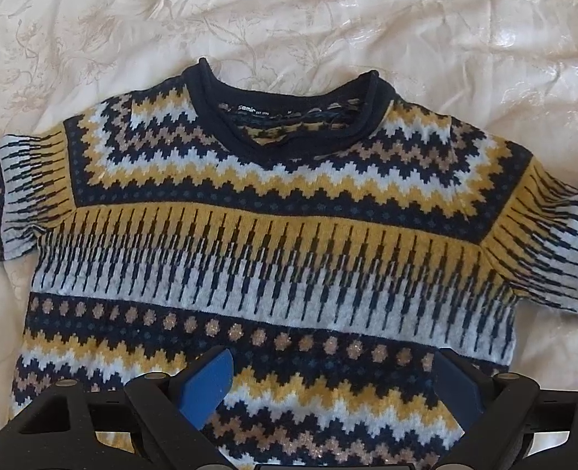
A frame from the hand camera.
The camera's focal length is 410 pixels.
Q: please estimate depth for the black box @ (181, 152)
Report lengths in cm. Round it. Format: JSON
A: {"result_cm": null}
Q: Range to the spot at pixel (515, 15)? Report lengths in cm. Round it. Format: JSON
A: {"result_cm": 36}
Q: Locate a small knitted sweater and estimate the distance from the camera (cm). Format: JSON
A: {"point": [282, 246], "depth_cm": 30}
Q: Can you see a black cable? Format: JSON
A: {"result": false}
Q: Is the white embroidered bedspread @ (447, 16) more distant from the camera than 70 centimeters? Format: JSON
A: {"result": false}
